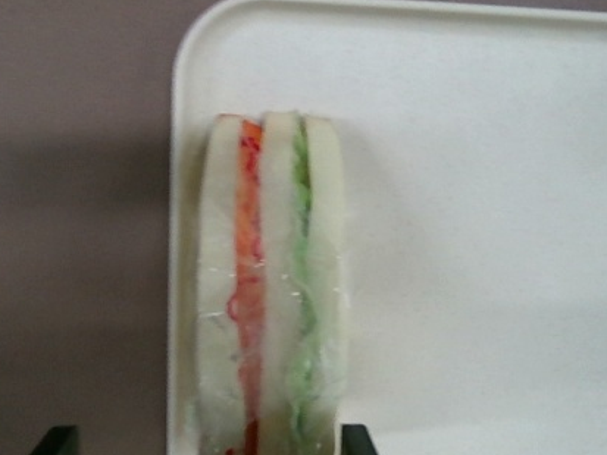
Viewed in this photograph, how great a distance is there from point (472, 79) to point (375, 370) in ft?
0.424

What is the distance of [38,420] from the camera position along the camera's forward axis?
264 mm

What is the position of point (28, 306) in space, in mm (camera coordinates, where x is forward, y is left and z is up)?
(251, 123, -35)

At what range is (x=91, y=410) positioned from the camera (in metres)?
0.262

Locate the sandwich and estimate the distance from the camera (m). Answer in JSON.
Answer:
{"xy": [271, 325], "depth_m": 0.148}

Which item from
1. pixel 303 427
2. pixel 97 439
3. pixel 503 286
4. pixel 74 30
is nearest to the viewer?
pixel 303 427

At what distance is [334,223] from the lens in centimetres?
16.3

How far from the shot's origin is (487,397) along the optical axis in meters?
0.256

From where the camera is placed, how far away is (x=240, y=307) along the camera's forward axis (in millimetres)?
151

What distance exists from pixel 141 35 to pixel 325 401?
0.160 meters

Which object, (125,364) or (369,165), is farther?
(125,364)

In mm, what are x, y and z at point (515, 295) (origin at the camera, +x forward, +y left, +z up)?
(245, -90, -29)

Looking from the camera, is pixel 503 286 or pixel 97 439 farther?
pixel 97 439

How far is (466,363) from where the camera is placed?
0.253 meters

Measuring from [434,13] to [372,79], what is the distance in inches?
1.34

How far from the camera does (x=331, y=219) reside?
163 mm

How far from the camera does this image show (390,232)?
239 millimetres

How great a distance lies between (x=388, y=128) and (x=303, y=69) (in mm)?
41
